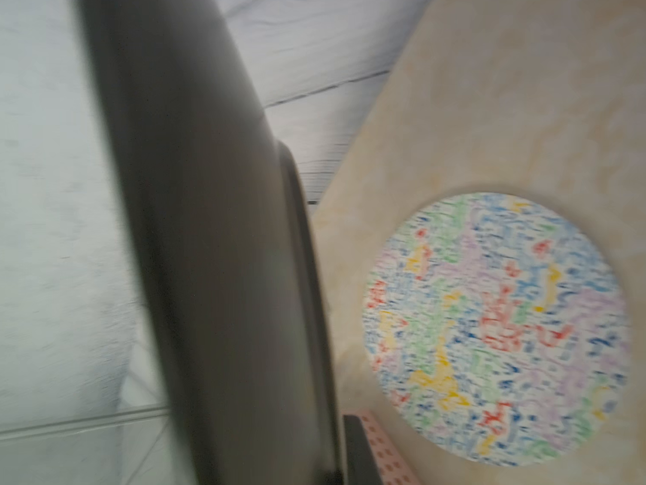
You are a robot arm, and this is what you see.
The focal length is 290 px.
Q: distance from camera to the spot at <10, 200>? No need to be exact.
A: about 36cm
Q: is the camera less than 80cm away from the spot at <59, 348>
A: yes
Q: Camera distance of the spot at <511, 25>? No need to be exact.
A: about 33cm
Q: I'd like to know the distance between the spot at <10, 200> and the spot at <59, 348>. No need to be exact.
A: about 32cm
Q: Depth comparison between the spot at <497, 39> and the spot at <58, 392>: which is farther?
A: the spot at <58, 392>
